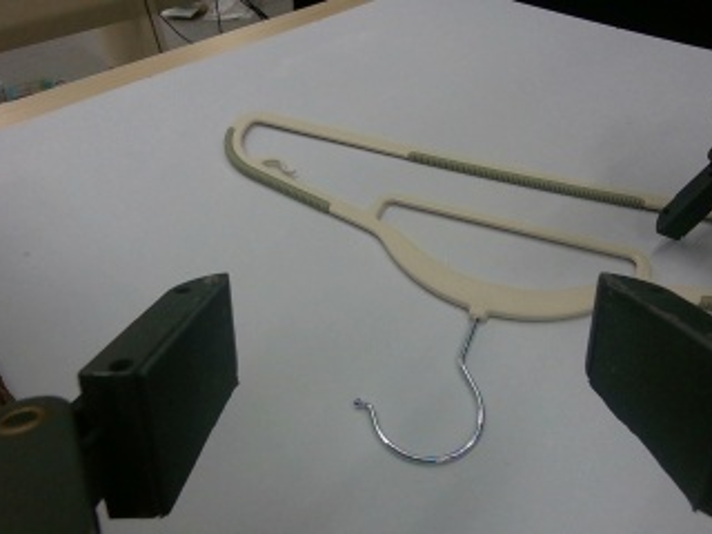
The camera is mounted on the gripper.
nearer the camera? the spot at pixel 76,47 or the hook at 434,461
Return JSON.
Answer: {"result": "hook at 434,461"}
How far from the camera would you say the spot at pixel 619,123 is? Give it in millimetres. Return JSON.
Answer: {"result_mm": 356}
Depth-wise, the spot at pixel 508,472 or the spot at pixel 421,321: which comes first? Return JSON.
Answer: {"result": "spot at pixel 508,472"}
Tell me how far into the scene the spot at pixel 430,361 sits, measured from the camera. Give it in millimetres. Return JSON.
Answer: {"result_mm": 216}
